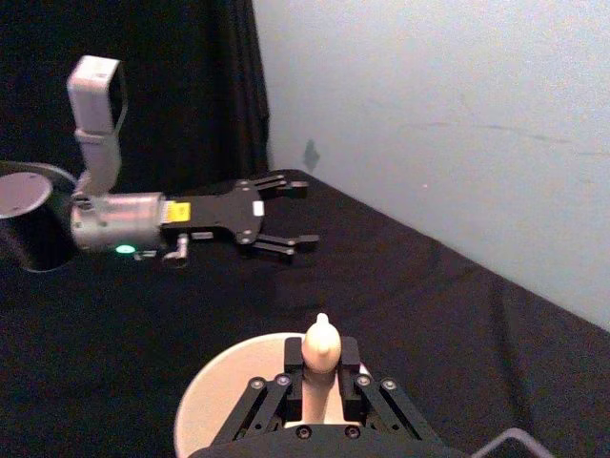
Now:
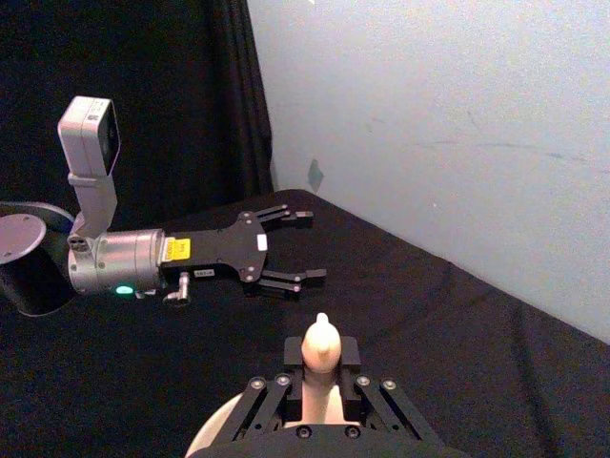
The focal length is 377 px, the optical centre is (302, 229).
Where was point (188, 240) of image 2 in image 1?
[187, 204]
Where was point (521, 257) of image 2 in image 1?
[505, 235]
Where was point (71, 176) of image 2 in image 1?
[80, 132]
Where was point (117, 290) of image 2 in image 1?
[118, 249]
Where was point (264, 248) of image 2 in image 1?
[260, 214]
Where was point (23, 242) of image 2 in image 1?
[29, 198]
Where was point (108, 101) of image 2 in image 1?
[115, 61]
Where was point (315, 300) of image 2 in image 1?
[306, 271]
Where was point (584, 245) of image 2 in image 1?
[563, 224]
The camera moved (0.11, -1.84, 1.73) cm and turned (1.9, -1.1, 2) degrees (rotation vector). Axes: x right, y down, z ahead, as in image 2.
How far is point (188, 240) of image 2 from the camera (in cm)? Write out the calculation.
Same point in image 1: (187, 204)
Lens distortion: small
Without the rotation = (187, 204) rotated by (-1.9, 1.1, -2) degrees = (194, 221)
Shift in y = 221 - 240 = -19 px
Pixels from centre = 221 - 229 = -8 px
Depth = (focal length * move down - pixels from centre * move ahead) / shift = (377 * (-1.84) - (-8) * 1.73) / (-19) = (-693.68 - (-13.84)) / (-19) = -679.84 / (-19) = 35.8 cm
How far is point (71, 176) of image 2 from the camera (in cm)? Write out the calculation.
Same point in image 1: (80, 132)
Lens distortion: small
Without the rotation = (80, 132) rotated by (-1.9, 1.1, -2) degrees = (88, 154)
Shift in y = 154 - 176 = -22 px
Pixels from centre = 154 - 229 = -75 px
Depth = (focal length * move down - pixels from centre * move ahead) / shift = (377 * (-1.84) - (-75) * 1.73) / (-22) = (-693.68 - (-129.75)) / (-22) = -563.93 / (-22) = 25.6 cm
